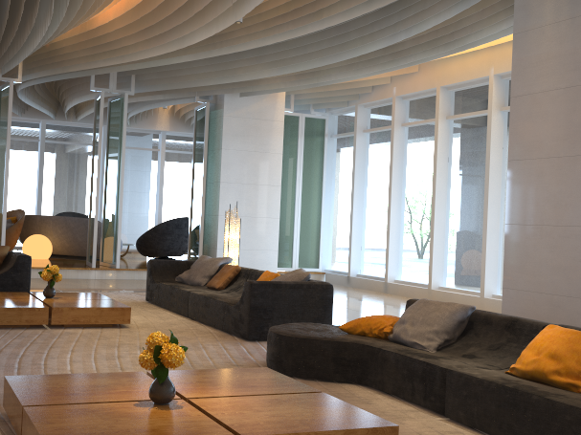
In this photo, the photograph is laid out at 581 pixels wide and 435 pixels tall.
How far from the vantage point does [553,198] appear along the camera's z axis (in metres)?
7.70

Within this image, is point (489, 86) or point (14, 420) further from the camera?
point (489, 86)

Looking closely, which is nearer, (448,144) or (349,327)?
(349,327)

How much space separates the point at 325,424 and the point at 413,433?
99 centimetres

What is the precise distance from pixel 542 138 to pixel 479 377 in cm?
366

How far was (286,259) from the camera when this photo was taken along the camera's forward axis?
55.9 feet

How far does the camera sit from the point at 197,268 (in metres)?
11.0

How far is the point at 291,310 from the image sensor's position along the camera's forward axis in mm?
8248

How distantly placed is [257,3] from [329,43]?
290cm

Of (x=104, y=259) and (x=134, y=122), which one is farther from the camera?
(x=134, y=122)

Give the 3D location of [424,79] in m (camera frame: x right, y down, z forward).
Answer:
(2.25, -2.31, 14.17)

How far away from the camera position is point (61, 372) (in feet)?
20.1

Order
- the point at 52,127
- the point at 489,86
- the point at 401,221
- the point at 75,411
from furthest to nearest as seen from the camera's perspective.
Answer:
the point at 52,127 → the point at 401,221 → the point at 489,86 → the point at 75,411

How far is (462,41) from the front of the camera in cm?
1063

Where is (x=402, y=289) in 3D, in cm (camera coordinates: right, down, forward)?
(192, 123, 1451)

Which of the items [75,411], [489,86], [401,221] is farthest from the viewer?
[401,221]

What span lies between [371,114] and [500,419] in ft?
39.2

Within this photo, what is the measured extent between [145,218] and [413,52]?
13017 mm

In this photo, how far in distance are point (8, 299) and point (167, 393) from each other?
5.25 meters

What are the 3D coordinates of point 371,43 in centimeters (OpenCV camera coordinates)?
(108, -232, 1127)

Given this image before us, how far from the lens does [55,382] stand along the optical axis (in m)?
4.67

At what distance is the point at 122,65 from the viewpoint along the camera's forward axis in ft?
45.0

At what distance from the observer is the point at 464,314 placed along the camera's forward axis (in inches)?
237
